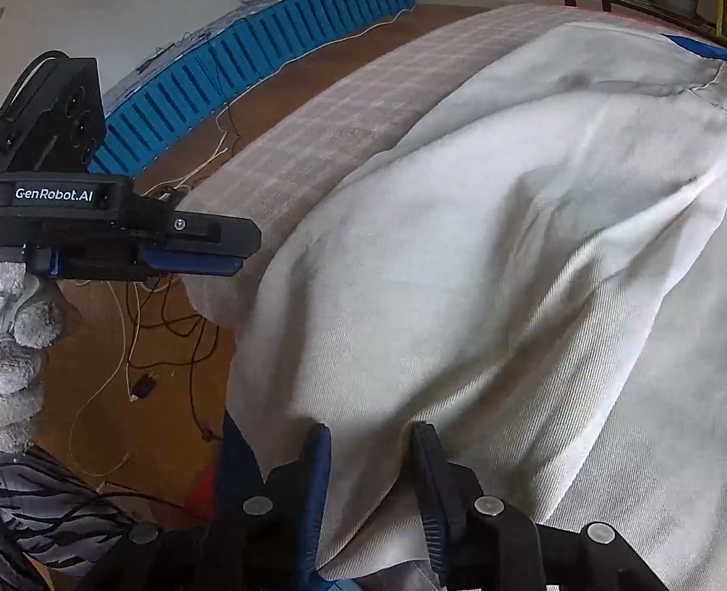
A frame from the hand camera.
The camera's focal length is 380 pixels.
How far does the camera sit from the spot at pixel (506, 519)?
Roughly 2.5 inches.

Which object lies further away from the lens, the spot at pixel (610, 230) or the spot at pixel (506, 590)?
The spot at pixel (610, 230).

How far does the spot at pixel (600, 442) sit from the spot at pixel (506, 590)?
Roughly 2.7 inches.

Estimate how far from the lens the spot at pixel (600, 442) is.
Roughly 3.7 inches.

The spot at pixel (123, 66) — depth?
Roughly 62.2 inches.

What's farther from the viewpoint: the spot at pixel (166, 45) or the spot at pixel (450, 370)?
The spot at pixel (166, 45).

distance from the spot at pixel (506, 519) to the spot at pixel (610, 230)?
Roughly 4.3 inches.

